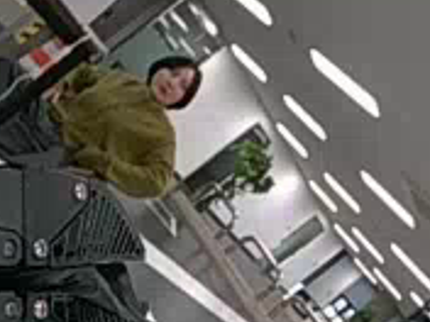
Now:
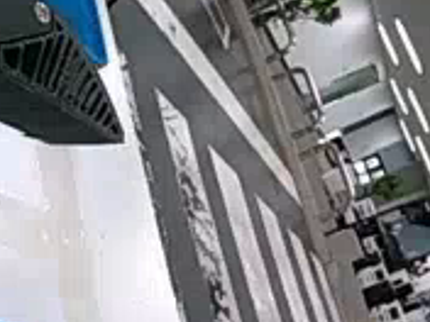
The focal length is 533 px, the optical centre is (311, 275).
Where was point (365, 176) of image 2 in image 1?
[337, 319]
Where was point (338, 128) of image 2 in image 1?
[298, 281]
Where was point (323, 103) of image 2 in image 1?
[278, 262]
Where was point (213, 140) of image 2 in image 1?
[180, 321]
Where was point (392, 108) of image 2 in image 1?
[343, 250]
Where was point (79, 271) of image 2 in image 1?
out of view
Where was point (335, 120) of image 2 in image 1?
[294, 274]
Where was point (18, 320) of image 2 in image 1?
out of view
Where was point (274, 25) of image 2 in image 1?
[216, 206]
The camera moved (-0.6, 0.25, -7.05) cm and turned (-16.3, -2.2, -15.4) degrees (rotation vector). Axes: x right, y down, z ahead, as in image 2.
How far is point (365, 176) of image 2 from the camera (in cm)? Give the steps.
Match in image 1: (337, 319)
Lens distortion: small
Without the rotation = (337, 319) rotated by (16.3, 2.2, 15.4) degrees = (366, 176)
Shift in x = 366 - 365 = 1 px, too small to triangulate
Estimated depth ≈ 778.2 cm
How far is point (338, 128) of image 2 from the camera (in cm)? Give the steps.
Match in image 1: (298, 281)
Lens distortion: small
Without the rotation = (298, 281) rotated by (16.3, 2.2, 15.4) degrees = (338, 126)
Shift in y = 126 - 128 = -2 px, too small to triangulate
Estimated depth ≈ 768.5 cm
